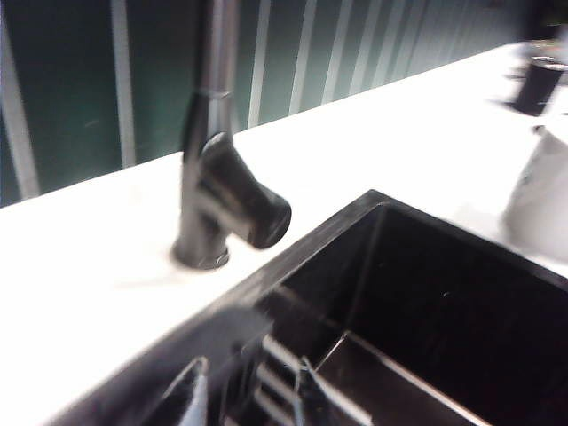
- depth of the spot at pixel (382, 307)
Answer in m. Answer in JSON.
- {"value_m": 0.507}
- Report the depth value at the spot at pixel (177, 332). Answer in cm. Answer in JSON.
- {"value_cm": 27.0}
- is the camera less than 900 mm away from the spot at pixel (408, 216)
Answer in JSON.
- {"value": true}
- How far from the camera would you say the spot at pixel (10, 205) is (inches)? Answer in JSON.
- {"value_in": 10.8}
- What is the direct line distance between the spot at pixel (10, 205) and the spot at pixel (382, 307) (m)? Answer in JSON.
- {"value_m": 0.404}
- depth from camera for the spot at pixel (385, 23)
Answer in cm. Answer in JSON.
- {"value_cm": 59.6}
